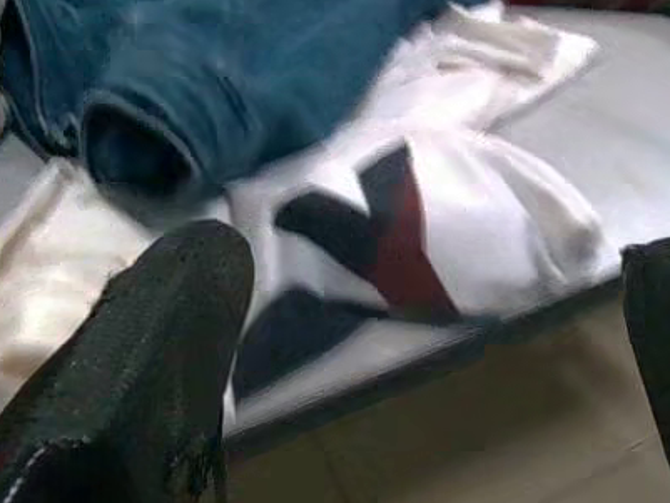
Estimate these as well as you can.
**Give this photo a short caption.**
Gripper over a pile of clothes

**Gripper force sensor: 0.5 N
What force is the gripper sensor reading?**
0.5 N

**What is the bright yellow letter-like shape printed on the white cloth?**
It's dark navy and red, not yellow.

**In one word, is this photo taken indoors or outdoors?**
Indoors

**Need the farther of the surface at (448, 239) and the surface at (45, 101) from the camera.**
The surface at (45, 101) is farther.

**Tell me which of the surface at (91, 380) and the surface at (91, 274) is more distant from the lens.**
The surface at (91, 274) is further away.

